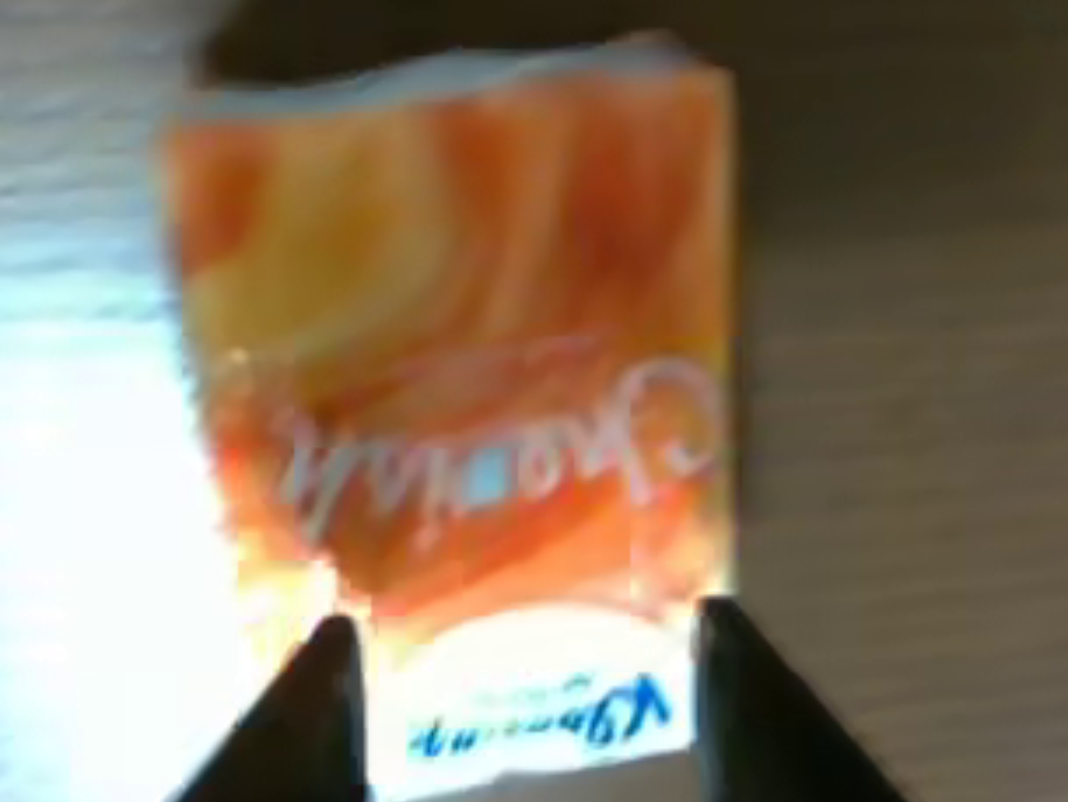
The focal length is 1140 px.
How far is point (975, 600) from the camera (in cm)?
15.6
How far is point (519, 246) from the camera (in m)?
0.099
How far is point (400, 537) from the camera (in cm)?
10.3
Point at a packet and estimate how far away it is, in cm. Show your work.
Location: (453, 239)
Edges: (213, 462), (725, 379)
Size in the image = √((725 - 213)² + (462 - 379)²) = 519 px
Real size ≈ 4.8 cm
Depth = focal length · real size / size in the image = 1140 · 4.8 / 519 = 10.5 cm
